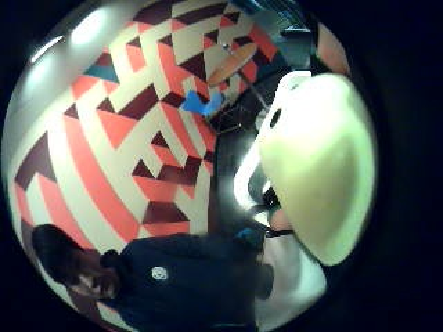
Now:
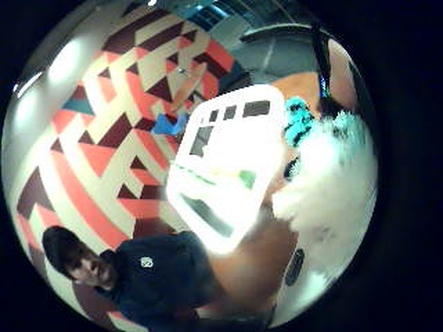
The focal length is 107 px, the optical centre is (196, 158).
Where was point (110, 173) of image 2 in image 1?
[127, 146]
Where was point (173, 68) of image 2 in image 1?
[211, 45]
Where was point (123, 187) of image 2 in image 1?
[140, 164]
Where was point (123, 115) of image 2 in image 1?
[151, 86]
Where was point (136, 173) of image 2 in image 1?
[156, 150]
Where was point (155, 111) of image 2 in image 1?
[186, 87]
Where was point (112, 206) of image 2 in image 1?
[124, 184]
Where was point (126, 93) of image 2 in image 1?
[156, 64]
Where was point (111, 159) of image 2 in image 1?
[131, 132]
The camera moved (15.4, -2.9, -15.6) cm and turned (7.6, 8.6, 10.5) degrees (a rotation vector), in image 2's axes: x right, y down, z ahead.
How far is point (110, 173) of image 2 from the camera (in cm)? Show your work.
Match in image 1: (127, 146)
Lens distortion: too large to triangulate
Depth by eye ≈ 110.3 cm
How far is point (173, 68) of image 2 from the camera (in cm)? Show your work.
Match in image 1: (211, 45)
Lens distortion: too large to triangulate
Depth by eye ≈ 173.0 cm
